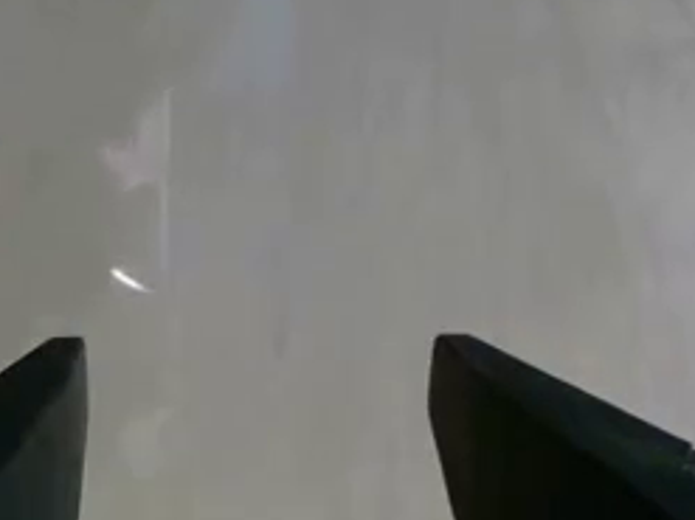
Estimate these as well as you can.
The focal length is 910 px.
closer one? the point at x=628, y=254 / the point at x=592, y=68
It looks like the point at x=628, y=254 is nearer.

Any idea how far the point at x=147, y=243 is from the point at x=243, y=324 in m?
My estimate is 0.033m.

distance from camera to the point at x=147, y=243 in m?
Approximately 0.222m.

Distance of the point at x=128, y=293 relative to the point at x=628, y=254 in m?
I get 0.125m.

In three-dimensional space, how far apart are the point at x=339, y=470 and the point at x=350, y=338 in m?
Roughly 0.032m.

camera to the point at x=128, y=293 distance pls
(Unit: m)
It's roughly 0.213m from the lens.

